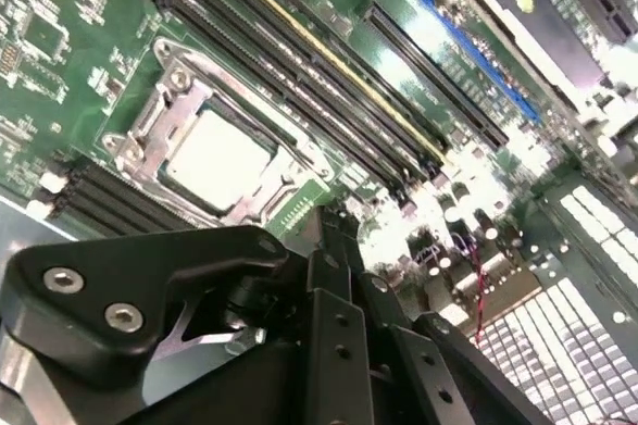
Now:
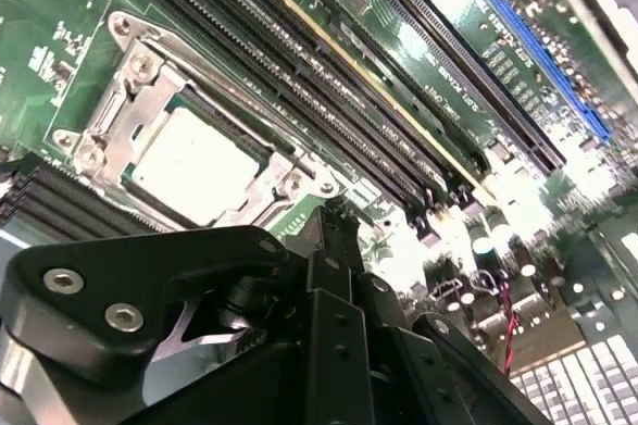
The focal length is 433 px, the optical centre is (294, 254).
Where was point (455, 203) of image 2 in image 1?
[427, 179]
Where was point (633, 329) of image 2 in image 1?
[577, 272]
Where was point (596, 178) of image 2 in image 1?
[535, 154]
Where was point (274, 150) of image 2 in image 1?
[280, 143]
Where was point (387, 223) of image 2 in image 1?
[374, 201]
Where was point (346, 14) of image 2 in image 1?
[333, 34]
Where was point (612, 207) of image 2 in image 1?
[552, 178]
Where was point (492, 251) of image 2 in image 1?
[461, 220]
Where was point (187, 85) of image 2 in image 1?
[213, 93]
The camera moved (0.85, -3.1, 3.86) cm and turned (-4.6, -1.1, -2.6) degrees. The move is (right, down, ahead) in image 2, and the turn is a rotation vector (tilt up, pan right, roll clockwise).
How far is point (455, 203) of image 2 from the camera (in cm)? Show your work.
Same point in image 1: (427, 179)
Lens distortion: small
With the camera's turn undone = (427, 179) rotated by (4.6, 1.1, 2.6) degrees = (443, 149)
Shift in y = 149 - 203 = -54 px
Pixels from centre = 149 - 254 = -105 px
Depth = (focal length * move down - pixels from centre * move ahead) / shift = (433 * (-3.1) - (-105) * 3.86) / (-54) = (-1342.3 - (-405.3)) / (-54) = -937 / (-54) = 17.4 cm
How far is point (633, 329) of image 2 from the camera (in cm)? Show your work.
Same point in image 1: (577, 272)
Lens distortion: small
With the camera's turn undone = (577, 272) rotated by (4.6, 1.1, 2.6) degrees = (588, 250)
Shift in y = 250 - 329 = -79 px
Pixels from centre = 250 - 254 = -4 px
Depth = (focal length * move down - pixels from centre * move ahead) / shift = (433 * (-3.1) - (-4) * 3.86) / (-79) = (-1342.3 - (-15.44)) / (-79) = -1326.86 / (-79) = 16.8 cm
